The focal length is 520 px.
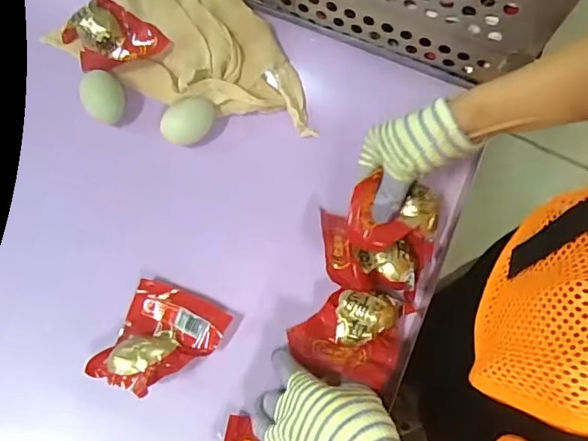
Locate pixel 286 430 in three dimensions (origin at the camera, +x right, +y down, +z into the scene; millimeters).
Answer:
(-5, 159, 394)

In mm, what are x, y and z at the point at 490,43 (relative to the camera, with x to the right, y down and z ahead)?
(187, -168, 492)

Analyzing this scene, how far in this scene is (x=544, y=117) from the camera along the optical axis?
406mm

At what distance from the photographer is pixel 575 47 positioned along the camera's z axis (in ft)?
1.24

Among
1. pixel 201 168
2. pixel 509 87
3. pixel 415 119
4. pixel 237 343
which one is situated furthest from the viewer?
pixel 201 168

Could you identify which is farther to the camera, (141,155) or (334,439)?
(141,155)

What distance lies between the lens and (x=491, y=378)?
396mm

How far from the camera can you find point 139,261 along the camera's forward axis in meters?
0.53

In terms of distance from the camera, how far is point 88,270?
536 millimetres

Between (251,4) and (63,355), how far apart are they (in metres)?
0.43

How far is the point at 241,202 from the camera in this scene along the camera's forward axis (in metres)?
0.55

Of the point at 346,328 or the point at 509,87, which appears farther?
the point at 346,328

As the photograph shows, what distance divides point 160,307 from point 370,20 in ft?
1.18

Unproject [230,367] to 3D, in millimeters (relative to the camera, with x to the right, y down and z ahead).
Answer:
(-60, 140, 493)

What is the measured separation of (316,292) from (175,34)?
12.42 inches

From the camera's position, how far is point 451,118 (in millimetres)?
427

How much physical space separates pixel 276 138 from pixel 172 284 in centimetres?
18.9

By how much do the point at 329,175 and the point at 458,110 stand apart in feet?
0.53

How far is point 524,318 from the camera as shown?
15.32 inches

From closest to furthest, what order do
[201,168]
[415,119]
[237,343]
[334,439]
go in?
[334,439] < [415,119] < [237,343] < [201,168]

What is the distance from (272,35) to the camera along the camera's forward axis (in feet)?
1.82

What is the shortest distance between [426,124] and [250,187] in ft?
0.65

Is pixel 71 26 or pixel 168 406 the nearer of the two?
pixel 168 406
